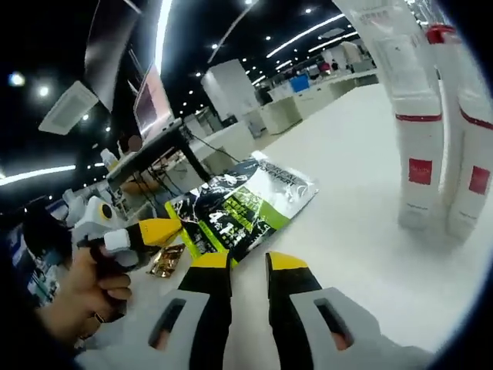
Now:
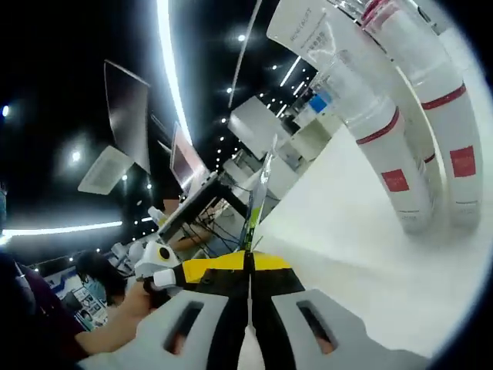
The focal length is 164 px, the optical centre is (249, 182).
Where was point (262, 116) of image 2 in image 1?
[238, 79]
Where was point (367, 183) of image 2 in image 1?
[347, 171]
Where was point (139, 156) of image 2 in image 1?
[104, 94]
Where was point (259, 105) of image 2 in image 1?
[238, 69]
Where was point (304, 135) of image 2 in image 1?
[273, 108]
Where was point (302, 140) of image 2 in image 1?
[269, 113]
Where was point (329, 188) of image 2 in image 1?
[300, 164]
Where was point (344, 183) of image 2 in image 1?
[320, 164]
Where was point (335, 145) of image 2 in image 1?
[312, 125]
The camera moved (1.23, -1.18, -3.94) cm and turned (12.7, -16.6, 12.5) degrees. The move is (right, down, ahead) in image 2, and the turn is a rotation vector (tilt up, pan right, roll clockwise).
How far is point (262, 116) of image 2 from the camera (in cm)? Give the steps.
Same point in image 1: (238, 79)
Lens distortion: too large to triangulate
Depth by eye ≈ 487.4 cm
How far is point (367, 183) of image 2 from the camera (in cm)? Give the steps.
Same point in image 1: (347, 171)
Lens distortion: too large to triangulate
Depth by eye ≈ 18.5 cm
